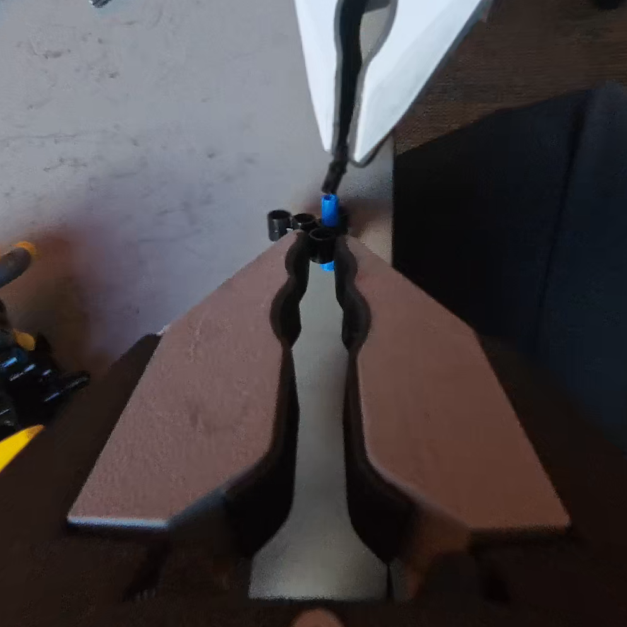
depth of the spot at (221,289) 108 mm
The spot at (158,285) vs the spot at (621,288): is the first one nearer the camera? (yes/no) yes
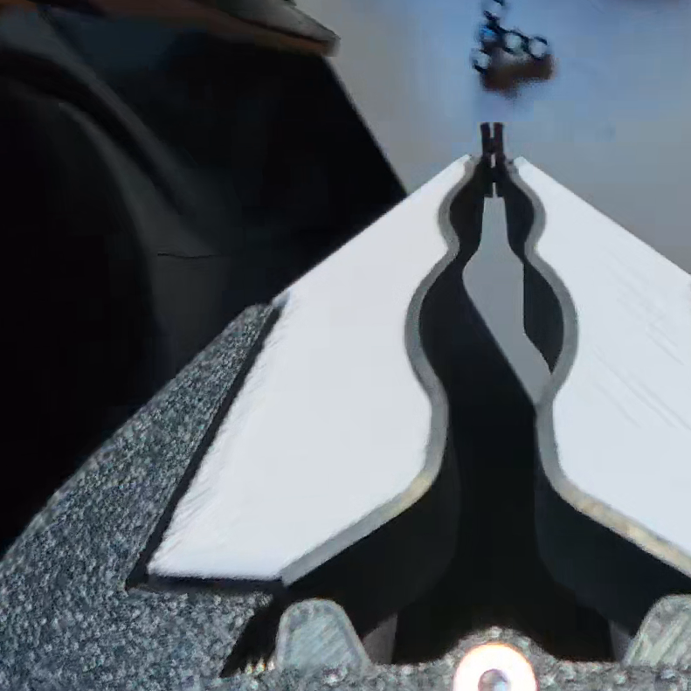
depth of the spot at (368,511) 73 mm
The small black pin near (491,140) vs the spot at (526,494): is the first one nearer the camera? (yes/no) yes
